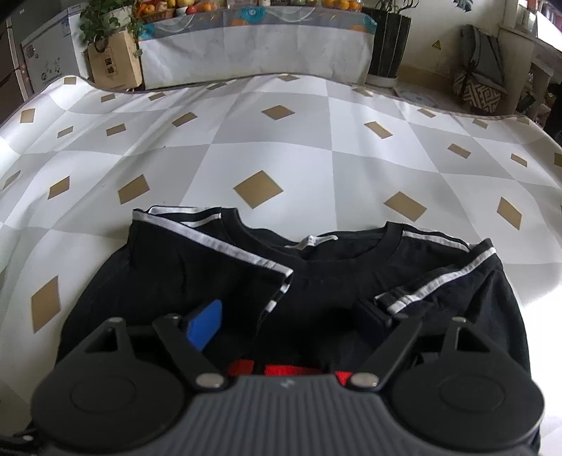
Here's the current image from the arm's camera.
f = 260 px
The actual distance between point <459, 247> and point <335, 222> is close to 4.9 inches.
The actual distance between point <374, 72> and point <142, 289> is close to 58.6 inches.
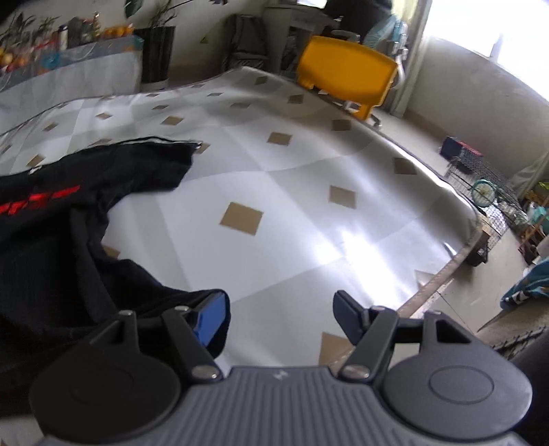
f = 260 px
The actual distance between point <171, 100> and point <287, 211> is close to 25.0 inches.
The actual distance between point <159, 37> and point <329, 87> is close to 51.9 inches.
